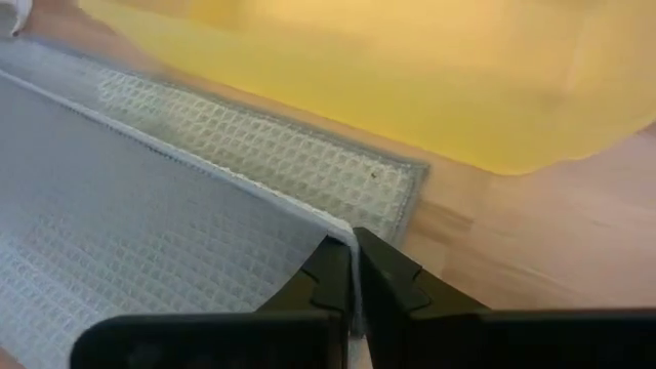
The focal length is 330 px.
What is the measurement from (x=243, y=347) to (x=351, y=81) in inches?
6.79

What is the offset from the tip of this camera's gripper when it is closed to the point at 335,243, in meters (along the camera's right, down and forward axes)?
(-0.008, -0.003, -0.020)

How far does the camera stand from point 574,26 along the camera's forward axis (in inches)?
6.62

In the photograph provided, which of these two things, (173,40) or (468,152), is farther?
(173,40)

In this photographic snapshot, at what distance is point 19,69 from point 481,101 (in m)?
0.34

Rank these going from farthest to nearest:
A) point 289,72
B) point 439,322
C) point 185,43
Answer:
1. point 185,43
2. point 289,72
3. point 439,322

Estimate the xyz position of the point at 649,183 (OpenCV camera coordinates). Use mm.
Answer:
(139, -1, 142)

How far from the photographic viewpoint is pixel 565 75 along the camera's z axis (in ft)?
0.53

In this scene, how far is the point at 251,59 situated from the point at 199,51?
0.04m

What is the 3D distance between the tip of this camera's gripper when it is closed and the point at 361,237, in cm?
1.4

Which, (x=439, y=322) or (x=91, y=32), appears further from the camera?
(x=91, y=32)

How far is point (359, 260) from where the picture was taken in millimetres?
89

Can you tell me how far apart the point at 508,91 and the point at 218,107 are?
0.17m

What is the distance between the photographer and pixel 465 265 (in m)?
0.15

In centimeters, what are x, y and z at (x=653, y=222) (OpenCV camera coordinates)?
(13.6, 1.6, 13.8)

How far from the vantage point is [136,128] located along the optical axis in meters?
0.22

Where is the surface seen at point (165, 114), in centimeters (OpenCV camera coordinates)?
(-10.6, -4.7, 21.8)

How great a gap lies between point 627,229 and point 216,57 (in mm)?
237

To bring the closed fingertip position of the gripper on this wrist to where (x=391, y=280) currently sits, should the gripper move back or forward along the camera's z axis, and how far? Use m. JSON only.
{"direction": "back", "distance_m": 0.039}

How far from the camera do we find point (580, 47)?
164 millimetres

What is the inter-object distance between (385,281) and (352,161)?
0.360 ft

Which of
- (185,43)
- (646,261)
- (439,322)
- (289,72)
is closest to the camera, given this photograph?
(439,322)

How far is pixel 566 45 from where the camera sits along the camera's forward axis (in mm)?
166

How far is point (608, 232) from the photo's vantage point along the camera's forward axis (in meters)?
0.14

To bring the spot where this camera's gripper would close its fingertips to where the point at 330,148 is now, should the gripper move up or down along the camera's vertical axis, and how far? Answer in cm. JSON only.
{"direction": "up", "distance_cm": 3.9}

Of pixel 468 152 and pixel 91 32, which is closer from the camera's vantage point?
pixel 468 152

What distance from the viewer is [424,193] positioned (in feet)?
0.53
